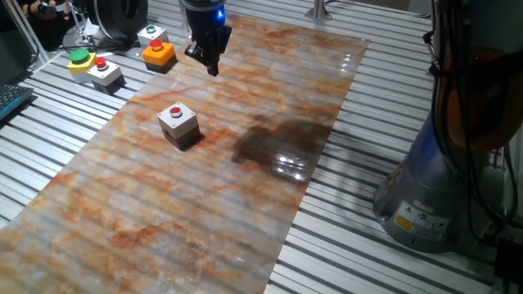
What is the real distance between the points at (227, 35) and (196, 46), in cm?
9.0
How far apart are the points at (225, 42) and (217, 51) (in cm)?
2.7
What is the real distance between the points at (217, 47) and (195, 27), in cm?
7.9
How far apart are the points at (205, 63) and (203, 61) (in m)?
0.010
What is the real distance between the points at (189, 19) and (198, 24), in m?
0.023
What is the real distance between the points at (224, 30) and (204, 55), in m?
0.067
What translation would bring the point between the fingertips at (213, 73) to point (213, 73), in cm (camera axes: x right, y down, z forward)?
0.2, 0.5, -1.4
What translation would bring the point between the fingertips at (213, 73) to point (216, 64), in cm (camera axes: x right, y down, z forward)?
1.0, -1.5, -2.2
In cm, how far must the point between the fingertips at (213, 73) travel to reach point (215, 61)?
3.2
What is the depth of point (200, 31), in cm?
72.2
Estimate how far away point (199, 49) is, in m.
0.788
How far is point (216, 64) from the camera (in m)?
0.823
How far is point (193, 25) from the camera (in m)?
0.721
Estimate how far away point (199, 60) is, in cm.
76.2
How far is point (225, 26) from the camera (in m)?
0.796
